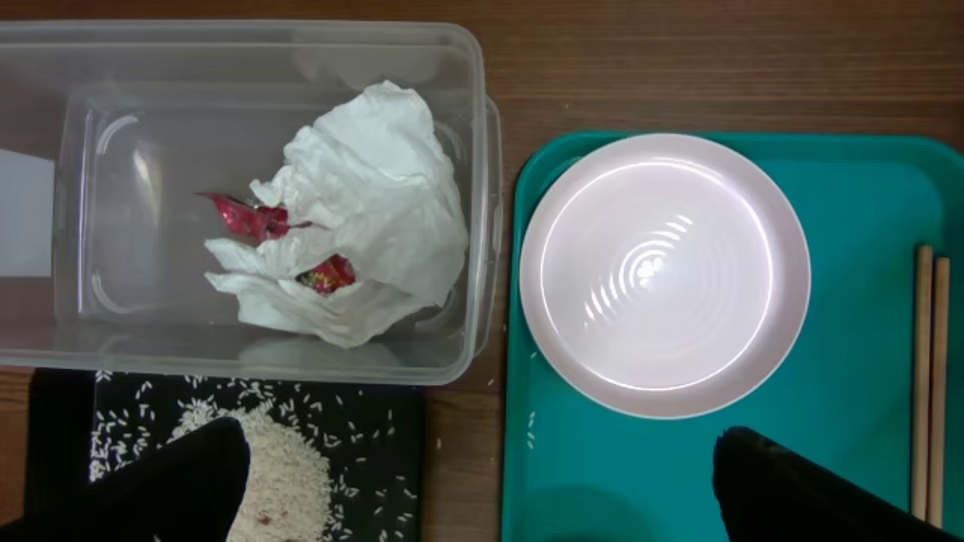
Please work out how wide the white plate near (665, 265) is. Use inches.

7.2 inches

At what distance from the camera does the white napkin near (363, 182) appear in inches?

12.8 inches

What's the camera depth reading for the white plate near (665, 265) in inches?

13.1 inches

